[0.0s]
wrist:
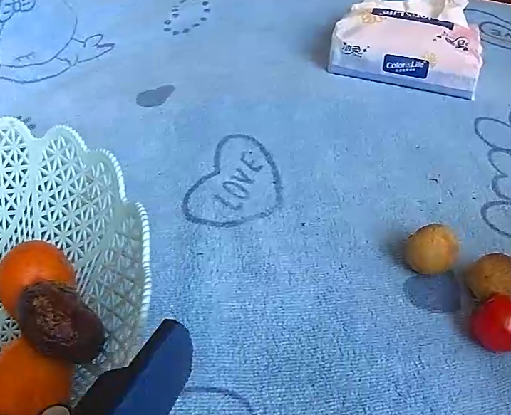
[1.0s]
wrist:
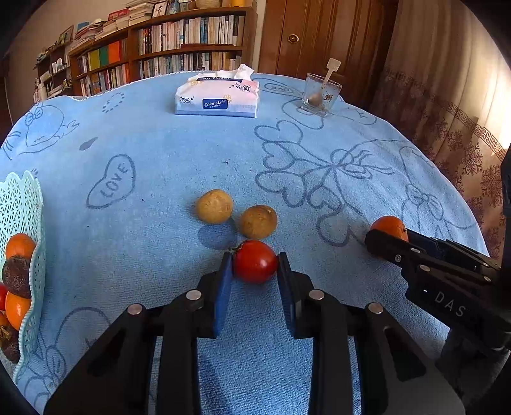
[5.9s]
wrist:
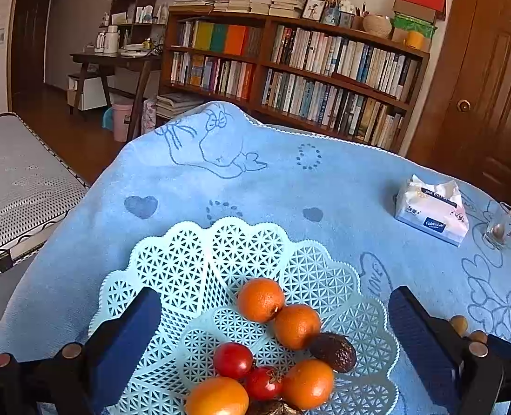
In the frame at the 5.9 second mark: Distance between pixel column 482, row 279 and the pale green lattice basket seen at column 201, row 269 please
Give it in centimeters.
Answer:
41.1 cm
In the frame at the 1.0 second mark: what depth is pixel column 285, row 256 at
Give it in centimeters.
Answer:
11.7 cm
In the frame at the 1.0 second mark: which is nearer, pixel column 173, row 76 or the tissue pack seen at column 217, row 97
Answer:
the tissue pack seen at column 217, row 97
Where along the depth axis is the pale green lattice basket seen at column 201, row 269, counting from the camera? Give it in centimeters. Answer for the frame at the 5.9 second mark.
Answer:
24.5 cm
